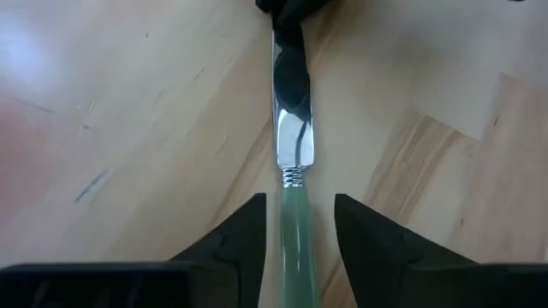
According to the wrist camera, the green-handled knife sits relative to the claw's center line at two centimetres up.
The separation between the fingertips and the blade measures five centimetres.
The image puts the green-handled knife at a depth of thirteen centimetres.
